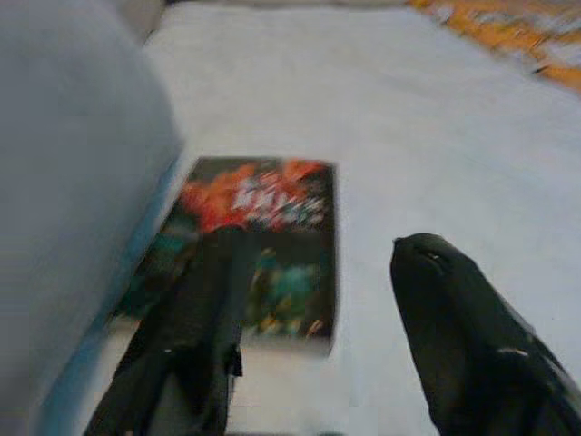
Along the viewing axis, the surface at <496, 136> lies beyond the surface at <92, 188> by 31.4cm.
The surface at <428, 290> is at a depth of 7.8cm.
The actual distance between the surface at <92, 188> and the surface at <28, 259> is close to 6.3cm.
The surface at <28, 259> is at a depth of 16.3cm.
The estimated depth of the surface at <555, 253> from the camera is 35.4cm.
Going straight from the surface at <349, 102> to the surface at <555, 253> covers 35.0cm.
